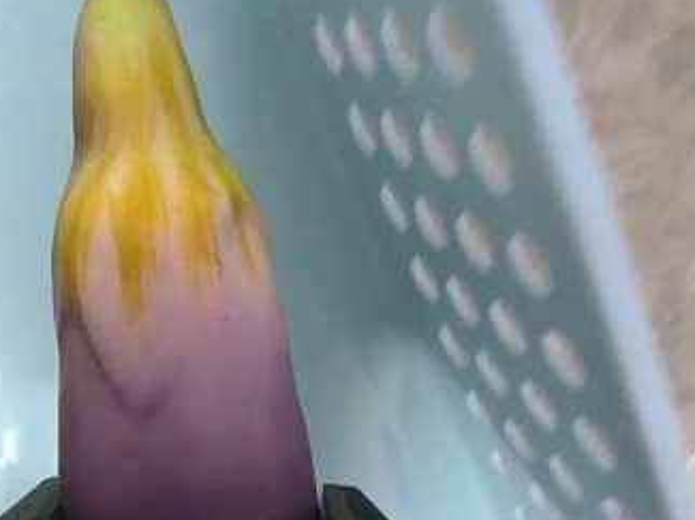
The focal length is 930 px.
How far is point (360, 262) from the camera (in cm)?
18.7
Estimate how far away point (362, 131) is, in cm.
15.7
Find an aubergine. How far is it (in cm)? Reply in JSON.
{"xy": [187, 411], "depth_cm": 11.6}
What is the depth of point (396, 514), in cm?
21.0
